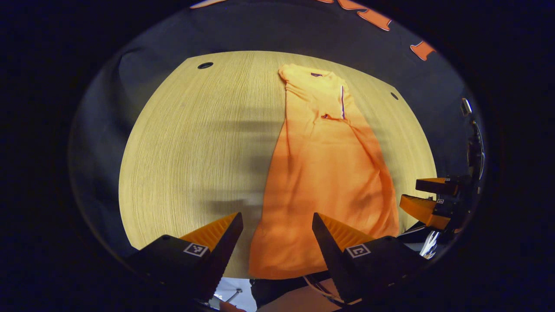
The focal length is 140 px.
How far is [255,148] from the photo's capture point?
9.30 inches

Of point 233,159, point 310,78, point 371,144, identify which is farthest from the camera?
point 310,78

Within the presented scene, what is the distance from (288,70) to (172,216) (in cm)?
49.3

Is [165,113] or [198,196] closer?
[198,196]

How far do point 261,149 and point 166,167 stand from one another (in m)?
0.187

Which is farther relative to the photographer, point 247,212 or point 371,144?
point 371,144

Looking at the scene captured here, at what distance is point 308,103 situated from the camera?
0.942 feet

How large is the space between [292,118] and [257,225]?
22.8 cm

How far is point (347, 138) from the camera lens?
26.6cm

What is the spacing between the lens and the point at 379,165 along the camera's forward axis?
0.802 feet

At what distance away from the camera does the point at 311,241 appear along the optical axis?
182 mm

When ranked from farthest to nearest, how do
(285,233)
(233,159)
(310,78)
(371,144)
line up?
1. (310,78)
2. (371,144)
3. (233,159)
4. (285,233)

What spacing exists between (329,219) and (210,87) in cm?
40.7

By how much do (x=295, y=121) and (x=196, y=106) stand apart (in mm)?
230

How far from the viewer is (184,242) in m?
0.063

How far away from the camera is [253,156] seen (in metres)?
0.231

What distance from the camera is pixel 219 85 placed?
0.297 meters

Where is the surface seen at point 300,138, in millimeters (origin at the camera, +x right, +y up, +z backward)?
(41, 42, -249)

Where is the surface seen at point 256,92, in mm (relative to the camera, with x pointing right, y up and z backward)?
(-52, 184, -297)

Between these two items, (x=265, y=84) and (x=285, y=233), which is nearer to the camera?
(x=285, y=233)

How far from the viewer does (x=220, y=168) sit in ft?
0.703

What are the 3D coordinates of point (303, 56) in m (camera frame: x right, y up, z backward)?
(0.108, 0.481, -0.418)

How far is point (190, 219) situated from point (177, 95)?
352 millimetres
